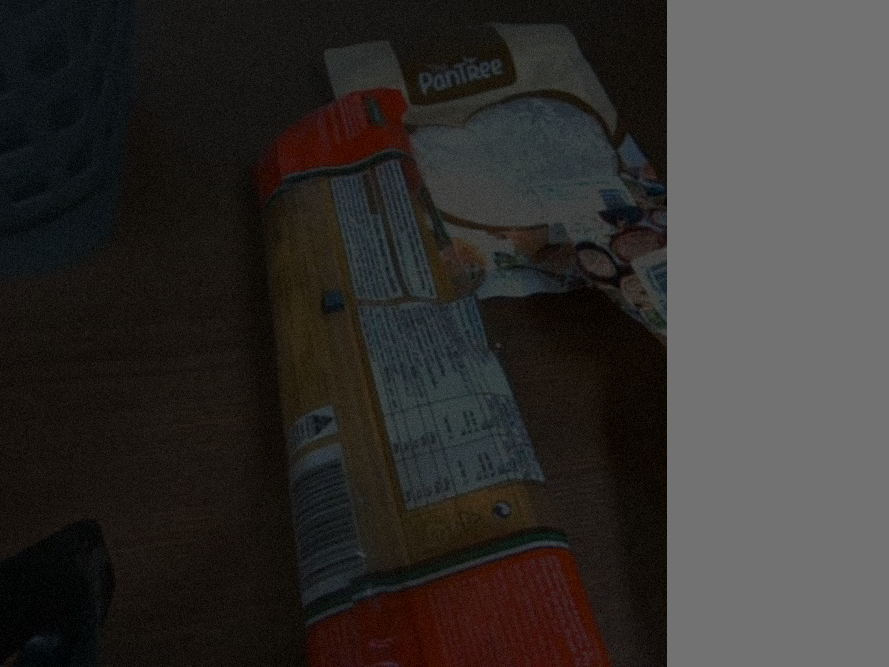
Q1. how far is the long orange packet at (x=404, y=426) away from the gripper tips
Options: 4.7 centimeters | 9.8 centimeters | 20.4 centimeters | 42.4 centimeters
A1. 9.8 centimeters

